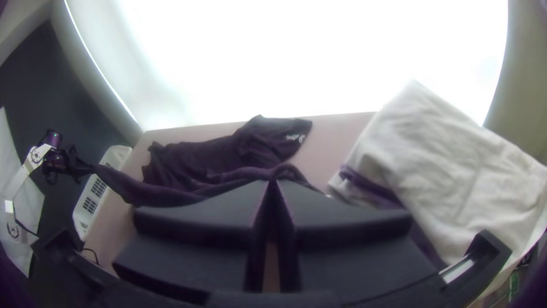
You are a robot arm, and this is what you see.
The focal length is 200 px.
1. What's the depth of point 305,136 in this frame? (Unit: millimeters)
Maybe 466 mm.
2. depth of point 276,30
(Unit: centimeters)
Roughly 50.7 cm from the viewpoint.
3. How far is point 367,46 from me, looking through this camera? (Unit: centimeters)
About 45.8 cm.
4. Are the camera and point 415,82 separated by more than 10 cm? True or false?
true
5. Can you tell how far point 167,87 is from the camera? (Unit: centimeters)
Depth: 77.4 cm.
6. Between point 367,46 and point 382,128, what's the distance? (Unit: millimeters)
About 357 mm.
